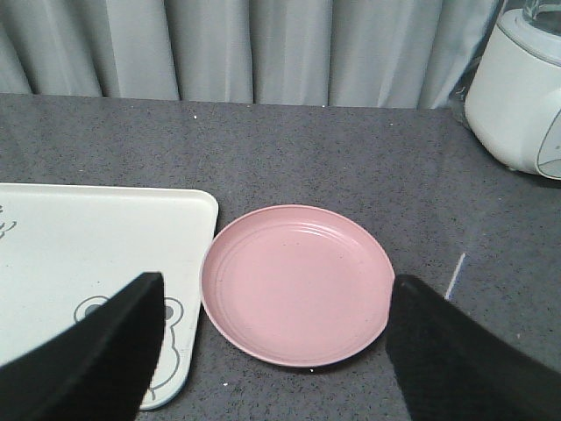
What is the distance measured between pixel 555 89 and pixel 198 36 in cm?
50.1

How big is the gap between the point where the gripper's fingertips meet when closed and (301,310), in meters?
0.326

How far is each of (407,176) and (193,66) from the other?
39.0cm

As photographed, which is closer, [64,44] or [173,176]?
[173,176]

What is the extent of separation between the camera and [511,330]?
1.419ft

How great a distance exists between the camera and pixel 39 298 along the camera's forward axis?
43.8 cm

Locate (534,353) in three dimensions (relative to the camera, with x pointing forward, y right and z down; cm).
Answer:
(41.5, 24.2, 14.8)

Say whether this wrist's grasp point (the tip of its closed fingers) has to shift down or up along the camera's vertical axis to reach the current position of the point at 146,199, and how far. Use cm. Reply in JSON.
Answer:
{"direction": "up", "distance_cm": 2.8}

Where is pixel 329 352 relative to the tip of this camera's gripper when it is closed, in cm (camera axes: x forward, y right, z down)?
(27.6, 4.5, 11.0)

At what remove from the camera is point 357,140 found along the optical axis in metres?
0.676

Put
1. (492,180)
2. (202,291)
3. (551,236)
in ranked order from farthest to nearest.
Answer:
1. (492,180)
2. (551,236)
3. (202,291)

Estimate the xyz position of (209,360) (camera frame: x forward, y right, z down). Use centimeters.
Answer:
(39.6, -6.3, 14.8)

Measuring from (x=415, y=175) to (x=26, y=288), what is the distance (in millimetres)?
494

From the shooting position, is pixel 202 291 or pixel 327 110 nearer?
pixel 202 291

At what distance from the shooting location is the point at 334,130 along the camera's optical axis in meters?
0.695

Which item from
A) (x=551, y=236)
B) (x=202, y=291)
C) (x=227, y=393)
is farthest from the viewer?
(x=551, y=236)

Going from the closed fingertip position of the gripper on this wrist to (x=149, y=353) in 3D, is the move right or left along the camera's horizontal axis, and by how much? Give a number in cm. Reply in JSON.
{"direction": "left", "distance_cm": 3.2}

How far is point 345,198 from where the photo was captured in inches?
22.43

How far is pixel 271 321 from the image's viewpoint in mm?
424

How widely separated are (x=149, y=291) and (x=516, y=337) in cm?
43.1

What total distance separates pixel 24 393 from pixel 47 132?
0.689m

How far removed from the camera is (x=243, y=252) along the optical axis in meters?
0.482

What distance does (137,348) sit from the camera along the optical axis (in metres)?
0.099

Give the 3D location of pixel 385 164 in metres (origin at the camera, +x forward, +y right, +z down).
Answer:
(0.631, 0.154, -0.048)

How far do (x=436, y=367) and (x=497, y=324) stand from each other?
401 millimetres

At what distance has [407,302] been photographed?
10.8cm
